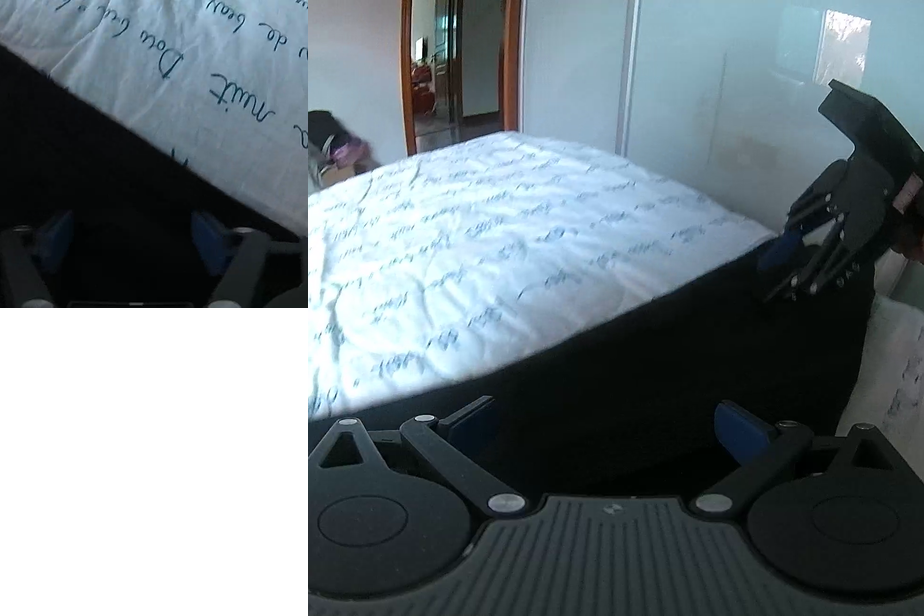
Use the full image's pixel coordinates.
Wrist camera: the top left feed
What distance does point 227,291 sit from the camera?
0.067 m

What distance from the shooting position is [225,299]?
2.56 inches

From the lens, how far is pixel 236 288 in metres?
0.068

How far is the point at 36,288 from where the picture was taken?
0.065 m

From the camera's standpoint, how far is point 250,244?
3.33 inches
